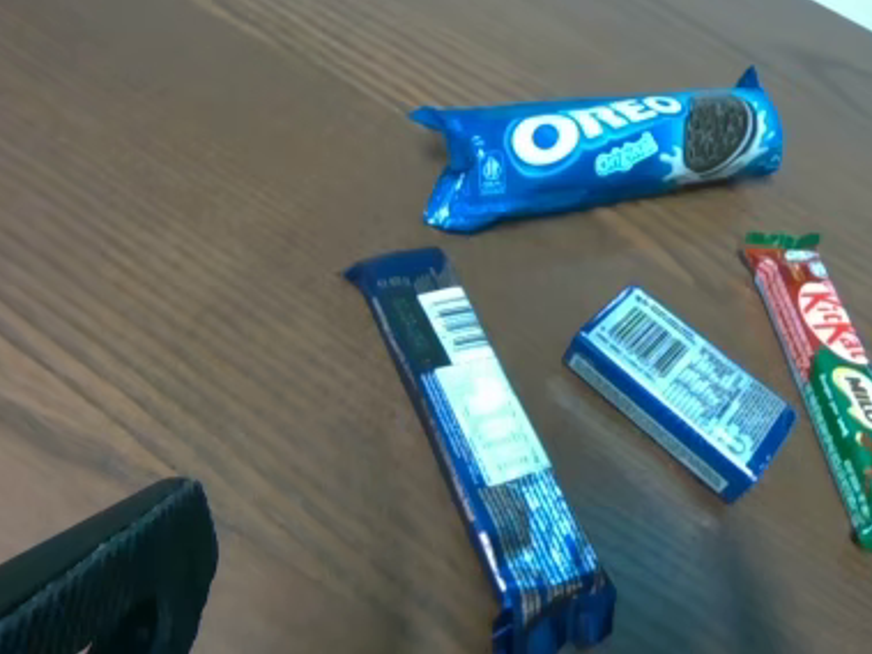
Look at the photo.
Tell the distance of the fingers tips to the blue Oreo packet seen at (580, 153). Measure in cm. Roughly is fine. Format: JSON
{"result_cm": 22}
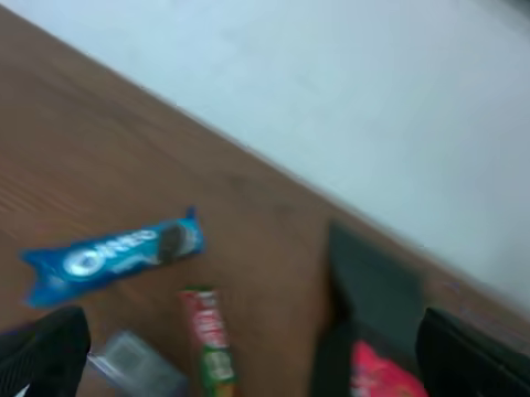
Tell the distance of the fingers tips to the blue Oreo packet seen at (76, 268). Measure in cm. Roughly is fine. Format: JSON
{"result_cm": 28}
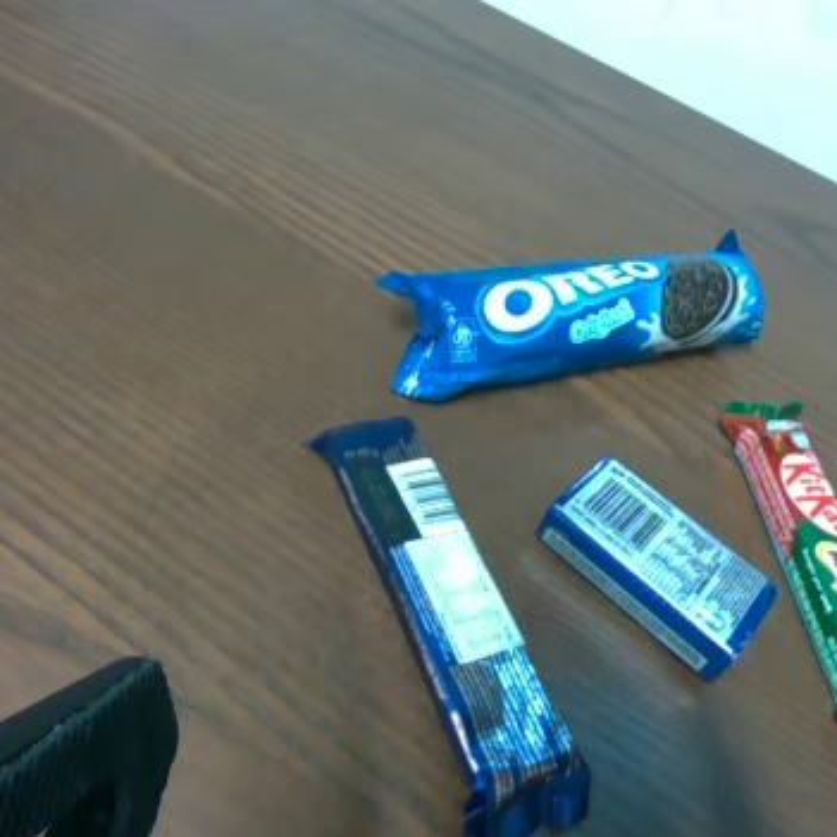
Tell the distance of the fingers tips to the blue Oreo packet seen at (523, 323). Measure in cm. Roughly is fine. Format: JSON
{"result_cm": 22}
